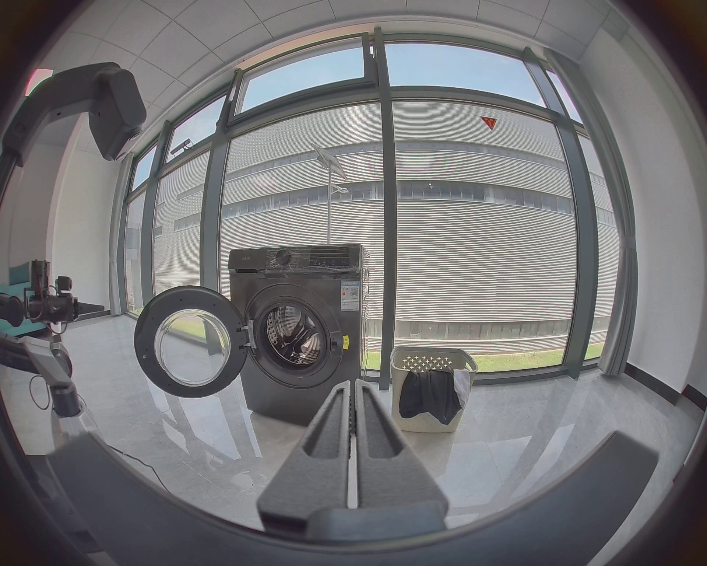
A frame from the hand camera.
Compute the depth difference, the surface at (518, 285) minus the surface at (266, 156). -30.3 cm
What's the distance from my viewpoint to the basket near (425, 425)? 71.4 cm
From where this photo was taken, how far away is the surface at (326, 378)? 72.4 cm
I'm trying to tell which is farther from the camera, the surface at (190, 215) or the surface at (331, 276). the surface at (190, 215)
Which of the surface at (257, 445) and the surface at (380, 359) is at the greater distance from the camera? the surface at (380, 359)
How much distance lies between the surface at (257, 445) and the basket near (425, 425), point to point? 75.3 cm
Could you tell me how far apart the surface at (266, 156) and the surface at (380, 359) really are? 173.6 cm
